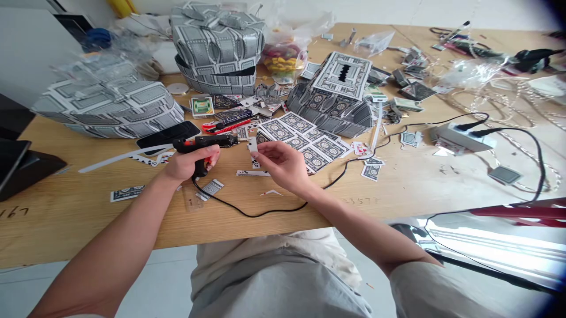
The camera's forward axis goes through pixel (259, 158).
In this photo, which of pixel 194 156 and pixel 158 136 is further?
pixel 158 136

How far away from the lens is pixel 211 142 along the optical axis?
0.23 m

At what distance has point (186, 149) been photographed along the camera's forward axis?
0.22 meters

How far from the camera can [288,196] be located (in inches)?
12.30

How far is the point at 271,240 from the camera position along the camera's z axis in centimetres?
36.4

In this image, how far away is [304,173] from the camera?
24.1cm

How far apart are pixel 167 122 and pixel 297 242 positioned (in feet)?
1.73

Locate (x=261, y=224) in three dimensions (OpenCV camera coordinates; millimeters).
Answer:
(5, 181, 285)

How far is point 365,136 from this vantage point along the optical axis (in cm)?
41.4

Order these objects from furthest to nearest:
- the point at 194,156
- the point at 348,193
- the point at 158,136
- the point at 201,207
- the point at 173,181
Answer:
the point at 158,136 → the point at 348,193 → the point at 201,207 → the point at 173,181 → the point at 194,156

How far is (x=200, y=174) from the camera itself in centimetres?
27.3

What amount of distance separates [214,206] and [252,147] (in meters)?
0.19

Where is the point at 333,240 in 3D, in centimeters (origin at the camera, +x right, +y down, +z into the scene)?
(22.5, 32.6, 41.3)

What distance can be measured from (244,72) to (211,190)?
1.717 ft

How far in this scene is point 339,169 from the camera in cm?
35.2

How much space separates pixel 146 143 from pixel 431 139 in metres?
0.84

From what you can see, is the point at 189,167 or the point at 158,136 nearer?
the point at 189,167

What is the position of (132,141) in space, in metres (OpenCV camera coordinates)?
(-0.323, -0.058, 0.355)

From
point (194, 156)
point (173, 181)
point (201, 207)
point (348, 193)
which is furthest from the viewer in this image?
point (348, 193)

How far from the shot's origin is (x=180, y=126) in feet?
1.33

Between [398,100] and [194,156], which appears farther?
[398,100]

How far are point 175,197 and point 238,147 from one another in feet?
0.68

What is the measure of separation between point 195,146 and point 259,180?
6.89 inches
